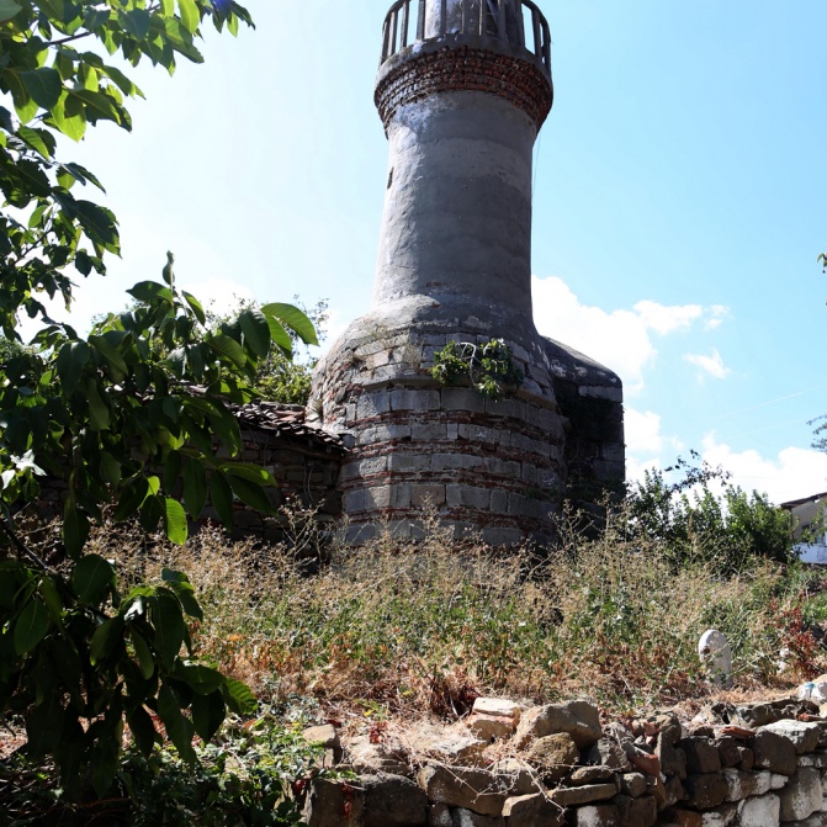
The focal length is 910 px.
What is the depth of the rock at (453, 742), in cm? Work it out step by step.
Edge pixels: (407, 737), (490, 742)
Real size ≈ 37.2 cm
Size in the image = sqrt((490 - 407)^2 + (742 - 737)^2) = 83 px
Distance = focal length * real size / size in the image = 910 * 37.2 / 83 = 407.9 cm
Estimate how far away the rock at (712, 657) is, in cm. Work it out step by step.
Edge pixels: (709, 628), (723, 686)
Real size ≈ 40.2 cm
Size in the image = sqrt((723 - 709)^2 + (686 - 628)^2) = 60 px
Distance = focal length * real size / size in the image = 910 * 40.2 / 60 = 609.7 cm
